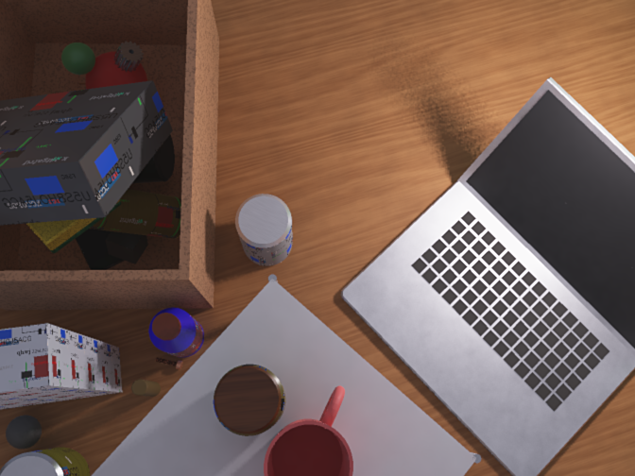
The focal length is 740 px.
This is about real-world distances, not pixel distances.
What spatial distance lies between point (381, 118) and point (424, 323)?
0.963 feet

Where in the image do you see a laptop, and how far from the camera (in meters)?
[546, 281], 0.981 meters

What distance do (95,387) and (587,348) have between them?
61.2cm

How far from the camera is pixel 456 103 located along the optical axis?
1.05 metres

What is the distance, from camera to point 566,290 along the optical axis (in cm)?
98.0

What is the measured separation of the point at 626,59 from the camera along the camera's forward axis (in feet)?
3.51

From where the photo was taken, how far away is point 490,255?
0.99 meters

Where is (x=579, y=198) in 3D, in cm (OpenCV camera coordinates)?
(32.1, -4.8, 89.5)

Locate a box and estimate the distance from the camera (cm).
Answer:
(21, 368), 68.1 cm

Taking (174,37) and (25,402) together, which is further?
(174,37)

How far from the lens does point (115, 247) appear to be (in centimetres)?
94.4

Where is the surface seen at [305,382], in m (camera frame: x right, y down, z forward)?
(-0.012, 0.147, 0.755)

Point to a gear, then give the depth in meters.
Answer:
(128,57), 0.939 meters

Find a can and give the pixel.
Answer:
(265, 229)

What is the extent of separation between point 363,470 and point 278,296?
0.640 feet

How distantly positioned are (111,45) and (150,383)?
47.6 centimetres

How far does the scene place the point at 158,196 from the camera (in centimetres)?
92.4

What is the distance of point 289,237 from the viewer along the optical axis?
0.91 meters

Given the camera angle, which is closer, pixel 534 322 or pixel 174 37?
pixel 534 322

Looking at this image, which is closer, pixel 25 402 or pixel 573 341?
pixel 25 402

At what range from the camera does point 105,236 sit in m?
0.98
